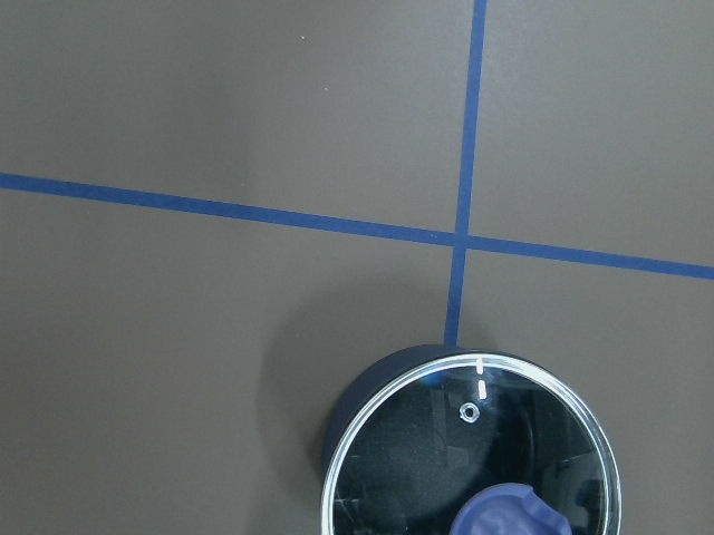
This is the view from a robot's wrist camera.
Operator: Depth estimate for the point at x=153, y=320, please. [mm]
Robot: 355
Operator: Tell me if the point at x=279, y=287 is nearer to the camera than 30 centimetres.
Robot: no
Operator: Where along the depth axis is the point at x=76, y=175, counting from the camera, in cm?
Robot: 35.1
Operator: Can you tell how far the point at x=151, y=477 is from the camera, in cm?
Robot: 35.1
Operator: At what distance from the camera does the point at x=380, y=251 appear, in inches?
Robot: 14.9
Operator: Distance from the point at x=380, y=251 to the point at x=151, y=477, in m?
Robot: 0.222
